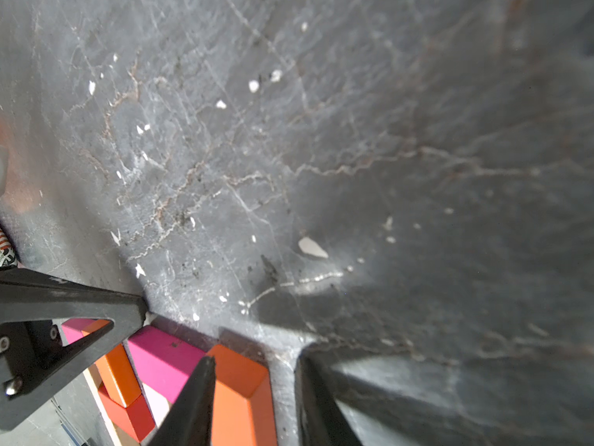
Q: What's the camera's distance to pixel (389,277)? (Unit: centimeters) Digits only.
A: 7.7
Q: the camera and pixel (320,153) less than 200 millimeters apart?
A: yes
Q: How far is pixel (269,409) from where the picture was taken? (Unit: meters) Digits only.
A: 0.112
